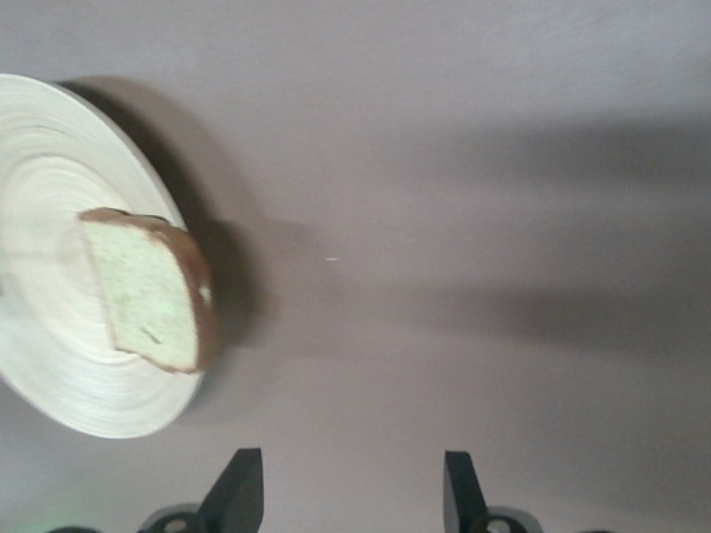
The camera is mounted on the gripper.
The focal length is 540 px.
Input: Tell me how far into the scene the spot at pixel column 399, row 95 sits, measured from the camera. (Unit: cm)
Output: 31.9 cm.
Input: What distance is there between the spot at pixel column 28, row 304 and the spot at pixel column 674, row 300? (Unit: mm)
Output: 524 mm.
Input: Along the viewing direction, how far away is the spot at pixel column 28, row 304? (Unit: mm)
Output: 507 mm.
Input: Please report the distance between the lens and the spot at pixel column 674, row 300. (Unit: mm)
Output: 286 mm.
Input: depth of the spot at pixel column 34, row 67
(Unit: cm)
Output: 43.9 cm.
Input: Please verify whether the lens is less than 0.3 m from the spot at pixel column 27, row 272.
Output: No.
